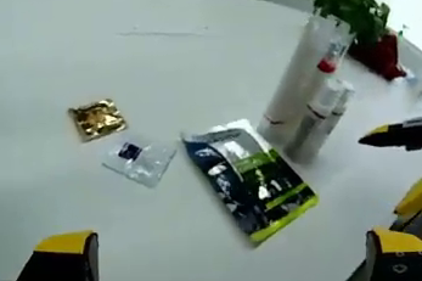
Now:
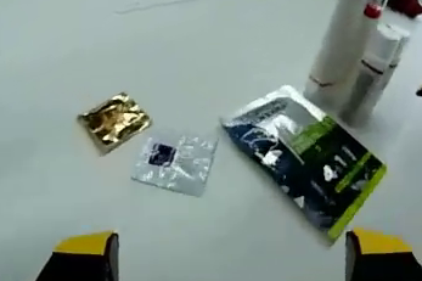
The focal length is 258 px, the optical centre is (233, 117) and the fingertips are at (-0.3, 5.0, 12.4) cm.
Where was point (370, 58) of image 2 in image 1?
[314, 104]
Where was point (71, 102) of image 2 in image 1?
[64, 97]
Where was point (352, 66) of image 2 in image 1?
[300, 109]
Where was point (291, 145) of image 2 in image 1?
[235, 165]
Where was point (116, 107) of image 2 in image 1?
[101, 109]
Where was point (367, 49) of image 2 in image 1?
[315, 96]
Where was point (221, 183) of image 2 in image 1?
[172, 182]
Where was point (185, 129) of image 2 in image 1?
[153, 137]
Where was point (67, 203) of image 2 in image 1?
[46, 173]
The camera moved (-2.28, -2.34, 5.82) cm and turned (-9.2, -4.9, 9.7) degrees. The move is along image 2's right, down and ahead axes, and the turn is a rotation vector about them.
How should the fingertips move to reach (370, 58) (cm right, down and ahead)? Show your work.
Match in image 1: (314, 104)
Lens distortion: too large to triangulate
Depth by eye: about 23.6 cm
Right of the camera: about 14.2 cm
Down from the camera: about -6.1 cm
From the fingertips = (right, down, depth) - fingertips = (14.2, -6.1, 23.6) - (-0.3, 5.0, 12.4) = (14.5, -11.1, 11.2) cm
Between the fingers? no
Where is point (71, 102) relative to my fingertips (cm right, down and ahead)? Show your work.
Match in image 1: (64, 97)
Lens distortion: too large to triangulate
Depth by eye: about 25.6 cm
Right of the camera: about -18.7 cm
Down from the camera: about -1.7 cm
From the fingertips = (right, down, depth) - fingertips = (-18.7, -1.7, 25.6) - (-0.3, 5.0, 12.4) = (-18.4, -6.7, 13.2) cm
Between the fingers? no
